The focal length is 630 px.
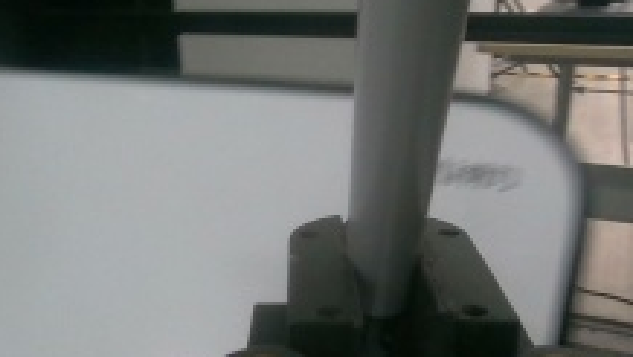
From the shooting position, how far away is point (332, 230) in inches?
4.16

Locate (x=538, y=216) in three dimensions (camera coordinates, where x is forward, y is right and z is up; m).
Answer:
(0.136, 0.048, -0.008)

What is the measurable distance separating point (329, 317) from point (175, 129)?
11.9cm

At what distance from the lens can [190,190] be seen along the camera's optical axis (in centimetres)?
17.1

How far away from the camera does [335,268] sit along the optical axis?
9.0 centimetres

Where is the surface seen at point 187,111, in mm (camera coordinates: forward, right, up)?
(187, -38, 19)

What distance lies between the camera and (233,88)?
0.607 feet

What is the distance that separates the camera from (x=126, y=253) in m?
0.17

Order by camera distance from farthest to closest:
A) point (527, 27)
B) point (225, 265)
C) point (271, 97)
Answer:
point (527, 27) > point (271, 97) > point (225, 265)

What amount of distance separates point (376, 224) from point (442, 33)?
0.03 meters

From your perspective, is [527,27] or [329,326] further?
[527,27]

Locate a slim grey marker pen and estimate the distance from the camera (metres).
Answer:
[410, 91], 0.072 metres

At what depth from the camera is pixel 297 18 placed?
112.8cm

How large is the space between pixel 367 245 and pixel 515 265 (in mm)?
56

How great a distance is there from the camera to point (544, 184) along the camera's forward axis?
0.14 meters

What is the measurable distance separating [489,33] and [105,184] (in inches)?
34.81

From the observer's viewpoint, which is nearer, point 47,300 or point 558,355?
point 558,355

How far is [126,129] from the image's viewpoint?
0.19 meters
